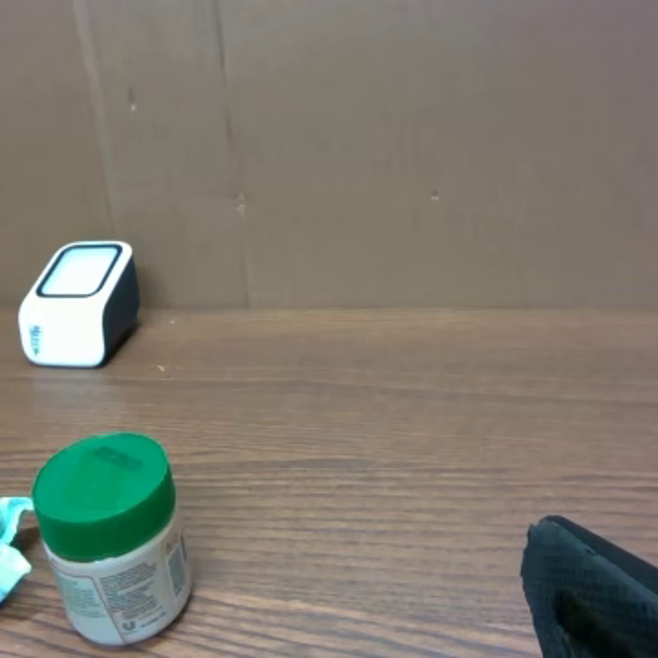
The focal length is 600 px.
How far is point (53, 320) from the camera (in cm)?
55.6
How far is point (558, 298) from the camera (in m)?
0.58
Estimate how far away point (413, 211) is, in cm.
57.7
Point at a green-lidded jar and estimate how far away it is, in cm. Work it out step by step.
Location: (105, 487)
Edges: (48, 551), (179, 527)
Size in pixels = sqrt((179 - 48)^2 + (551 - 527)^2) = 133 px
Real size ≈ 6.0 cm
Distance from the camera = focal length * real size / size in pixels = 600 * 6.0 / 133 = 27.1 cm
